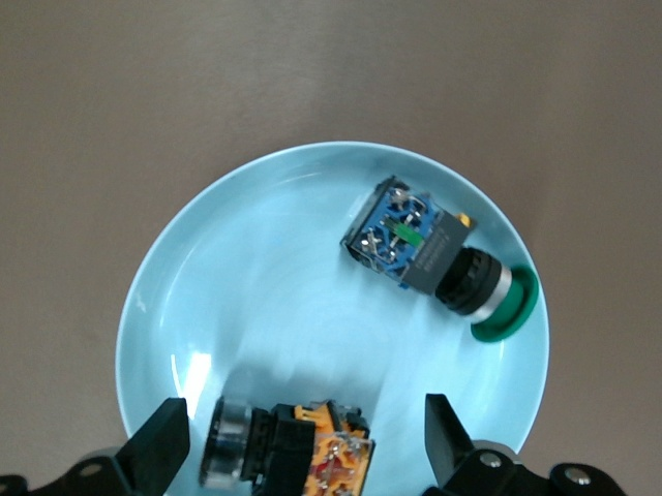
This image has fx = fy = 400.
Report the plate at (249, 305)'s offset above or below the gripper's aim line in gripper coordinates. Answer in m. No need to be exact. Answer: Go 0.04 m up.
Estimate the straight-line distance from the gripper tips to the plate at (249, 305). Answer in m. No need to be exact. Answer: About 0.05 m straight-line.
